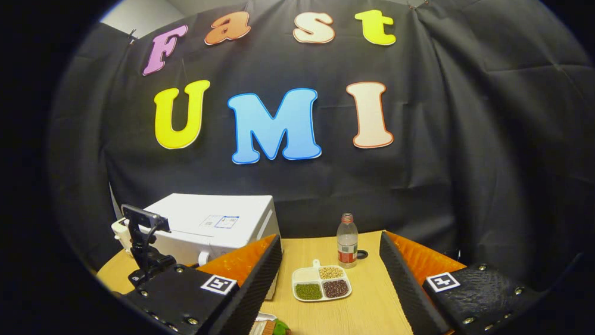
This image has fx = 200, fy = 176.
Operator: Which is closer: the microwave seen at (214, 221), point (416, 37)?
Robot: The microwave seen at (214, 221)
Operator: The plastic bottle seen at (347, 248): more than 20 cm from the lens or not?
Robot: Yes
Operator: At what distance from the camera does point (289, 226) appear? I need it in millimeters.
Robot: Approx. 715 mm
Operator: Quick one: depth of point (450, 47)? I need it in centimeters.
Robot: Approx. 42.6 cm
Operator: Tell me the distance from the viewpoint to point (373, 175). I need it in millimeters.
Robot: Approx. 686 mm
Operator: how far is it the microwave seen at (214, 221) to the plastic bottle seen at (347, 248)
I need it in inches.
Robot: Approx. 14.1 in
